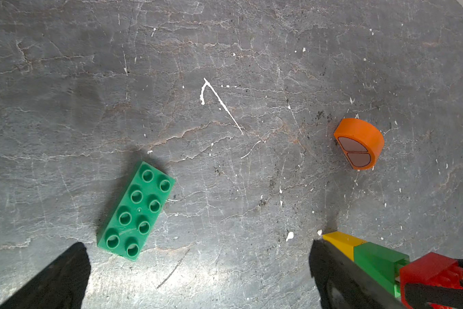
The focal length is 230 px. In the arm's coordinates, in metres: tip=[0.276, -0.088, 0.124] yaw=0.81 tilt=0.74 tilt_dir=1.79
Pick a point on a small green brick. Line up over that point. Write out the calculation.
Small green brick: pixel (135, 215)
Spot straight below the gripper: (148, 212)
Offset right in the picture ≈ -0.010 m
Offset up in the picture ≈ -0.001 m
Picture right, in the arm's axes = (cos(yaw), sin(yaw)) = (cos(0.81), sin(0.81)) = (0.689, 0.724)
Picture up, in the arm's axes = (-sin(yaw), cos(yaw)) = (-0.724, 0.689)
Move = offset right × picture right + offset up × picture up = -0.010 × (0.689, 0.724) + (-0.001) × (-0.724, 0.689) = (-0.006, -0.008) m
Target = tip + move = (0.276, -0.088) + (-0.006, -0.008) = (0.270, -0.096) m
Length of the move = √((-0.006)² + (-0.008)²) = 0.010 m
Lined up before the move (within 0.02 m)? 0.010 < 0.02, so yes
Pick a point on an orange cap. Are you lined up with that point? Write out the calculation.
Orange cap: pixel (360, 140)
Spot straight below the gripper: (148, 212)
Offset right in the picture ≈ 0.265 m
Offset up in the picture ≈ 0.059 m
Picture right, in the arm's axes = (cos(yaw), sin(yaw)) = (cos(0.81), sin(0.81)) = (0.689, 0.724)
Picture up, in the arm's axes = (-sin(yaw), cos(yaw)) = (-0.724, 0.689)
Move = offset right × picture right + offset up × picture up = 0.265 × (0.689, 0.724) + 0.059 × (-0.724, 0.689) = (0.140, 0.233) m
Target = tip + move = (0.276, -0.088) + (0.140, 0.233) = (0.416, 0.145) m
Length of the move = √(0.140² + 0.233²) = 0.272 m
Lined up (within 0.02 m)? 0.272 ≥ 0.02, so no
